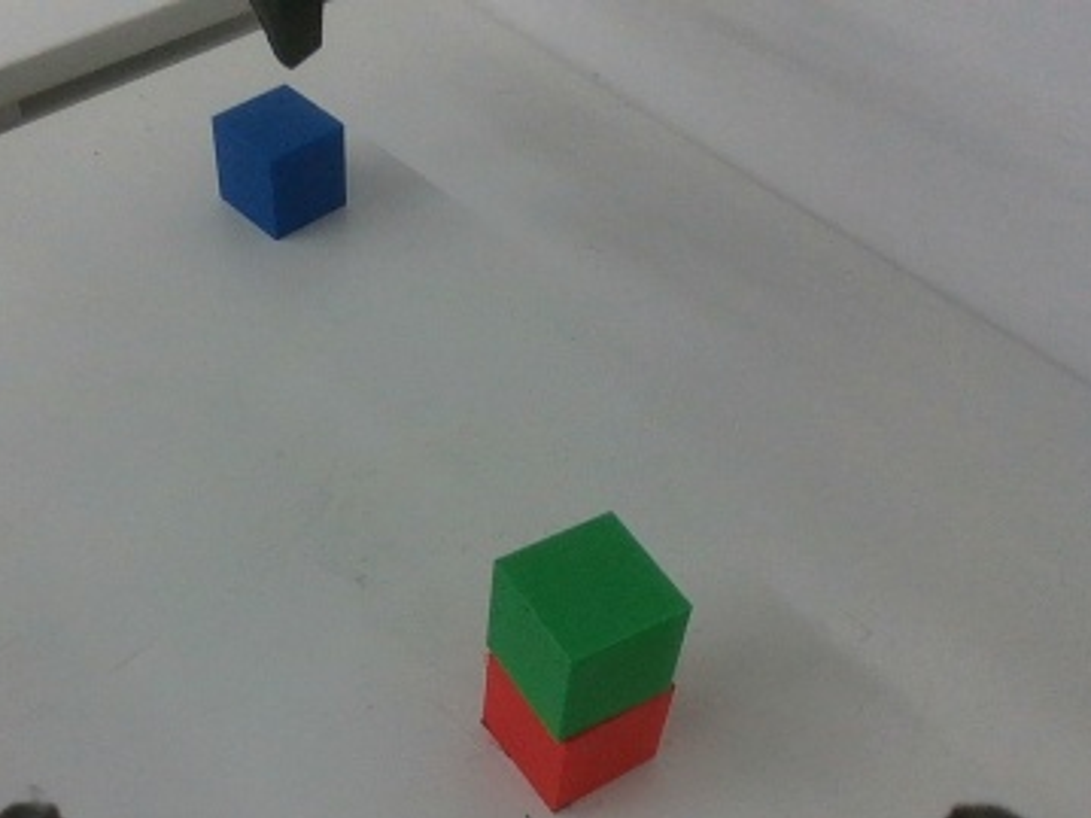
For the blue cube, the width is seventy-seven millimetres.
From where the picture was taken, the blue cube is about six hundred ninety-nine millimetres away.
